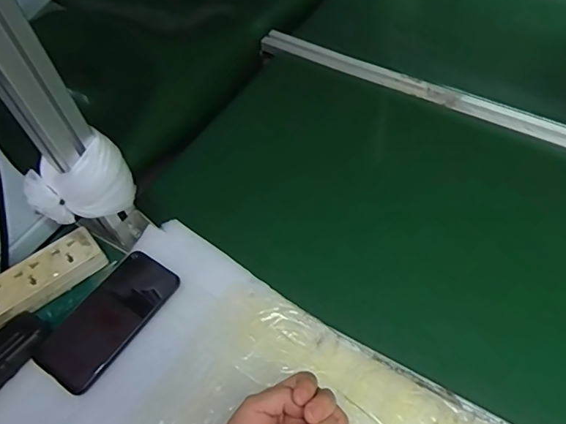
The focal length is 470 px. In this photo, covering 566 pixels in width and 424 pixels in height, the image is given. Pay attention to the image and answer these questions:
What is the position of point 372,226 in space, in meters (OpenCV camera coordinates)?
(0.149, 0.024, 0.770)

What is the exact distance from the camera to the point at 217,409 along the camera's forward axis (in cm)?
48.2

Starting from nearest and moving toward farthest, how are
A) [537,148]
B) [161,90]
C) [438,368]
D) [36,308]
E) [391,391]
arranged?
[391,391] → [36,308] → [537,148] → [438,368] → [161,90]

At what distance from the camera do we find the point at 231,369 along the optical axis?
50.0cm

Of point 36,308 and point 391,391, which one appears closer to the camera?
point 391,391

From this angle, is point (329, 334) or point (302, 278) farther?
point (302, 278)

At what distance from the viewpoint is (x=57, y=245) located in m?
0.584

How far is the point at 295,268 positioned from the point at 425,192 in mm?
246

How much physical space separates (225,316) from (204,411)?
10.1 cm

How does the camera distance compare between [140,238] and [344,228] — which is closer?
[140,238]

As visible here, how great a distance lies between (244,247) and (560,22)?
0.760 m

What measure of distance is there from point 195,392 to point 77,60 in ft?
2.032

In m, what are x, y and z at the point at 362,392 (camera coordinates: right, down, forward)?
(0.081, 0.184, 0.472)

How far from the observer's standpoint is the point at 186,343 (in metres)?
0.521

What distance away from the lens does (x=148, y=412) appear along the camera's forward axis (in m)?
0.487

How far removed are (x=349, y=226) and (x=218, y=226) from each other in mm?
216

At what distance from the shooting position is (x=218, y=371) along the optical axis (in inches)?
19.74

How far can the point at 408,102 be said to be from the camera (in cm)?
71.8

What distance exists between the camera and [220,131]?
0.733 meters

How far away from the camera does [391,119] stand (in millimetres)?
718

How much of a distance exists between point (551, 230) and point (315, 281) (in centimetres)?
38.3

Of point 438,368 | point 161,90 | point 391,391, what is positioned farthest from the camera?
point 161,90

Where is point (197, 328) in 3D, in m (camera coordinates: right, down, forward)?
(-0.096, 0.131, 0.530)
